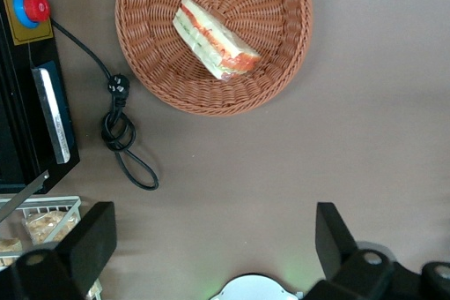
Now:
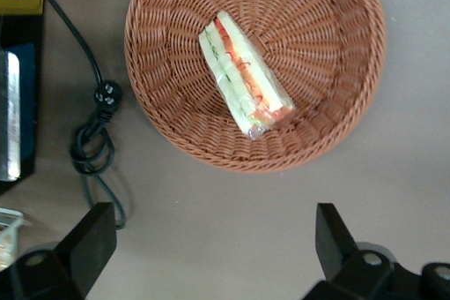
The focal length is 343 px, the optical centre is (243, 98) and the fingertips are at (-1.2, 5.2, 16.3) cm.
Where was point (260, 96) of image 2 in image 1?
[223, 49]
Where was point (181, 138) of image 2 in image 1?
[180, 101]
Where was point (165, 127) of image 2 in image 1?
[167, 96]
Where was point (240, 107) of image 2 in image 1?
[211, 61]
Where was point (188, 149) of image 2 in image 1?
[187, 108]
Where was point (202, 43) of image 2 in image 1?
[176, 26]
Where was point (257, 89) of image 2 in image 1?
[220, 45]
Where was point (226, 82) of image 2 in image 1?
[198, 47]
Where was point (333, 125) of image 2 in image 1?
[289, 61]
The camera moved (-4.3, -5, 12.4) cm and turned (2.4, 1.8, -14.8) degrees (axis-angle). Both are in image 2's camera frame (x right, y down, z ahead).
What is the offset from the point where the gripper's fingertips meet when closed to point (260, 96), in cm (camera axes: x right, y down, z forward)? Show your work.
Same point in image 1: (223, 49)
Lens distortion: small
Without the rotation = (223, 49) rotated by (-2.4, -1.8, 14.8) degrees = (224, 59)
Disparity in y = 59 - 96 = -37 px
Pixels from centre = 59 - 98 = -39 px
Depth = (focal length * move down - pixels from centre * move ahead) / disparity = (343 * (-5) - (-39) * 12.4) / (-37) = (-1715 - (-483.6)) / (-37) = -1231.4 / (-37) = 33.3 cm
Right of the camera = (x - centre x) * depth / focal length = (260 - 243) * 33.3 / 343 = 1.7 cm
Down from the camera = (y - centre y) * depth / focal length = (96 - 98) * 33.3 / 343 = -0.2 cm
Offset = (right, down, depth) - fingertips = (1.7, -0.2, 33.3) - (-1.2, 5.2, 16.3) = (2.9, -5.4, 17.0) cm
If I closed now, would that point be between the fingertips? no
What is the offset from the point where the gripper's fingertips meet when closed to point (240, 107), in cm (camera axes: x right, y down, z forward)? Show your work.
Same point in image 1: (211, 61)
Lens distortion: small
Without the rotation = (211, 61) rotated by (-2.4, -1.8, 14.8) degrees = (209, 67)
Disparity in y = 67 - 107 = -40 px
Pixels from centre = 67 - 98 = -31 px
Depth = (focal length * move down - pixels from centre * move ahead) / disparity = (343 * (-5) - (-31) * 12.4) / (-40) = (-1715 - (-384.4)) / (-40) = -1330.6 / (-40) = 33.3 cm
Right of the camera = (x - centre x) * depth / focal length = (240 - 243) * 33.3 / 343 = -0.3 cm
Down from the camera = (y - centre y) * depth / focal length = (107 - 98) * 33.3 / 343 = 0.9 cm
Offset = (right, down, depth) - fingertips = (-0.3, 0.9, 33.3) - (-1.2, 5.2, 16.3) = (0.9, -4.3, 17.0) cm
If I closed now, would that point be between the fingertips? no
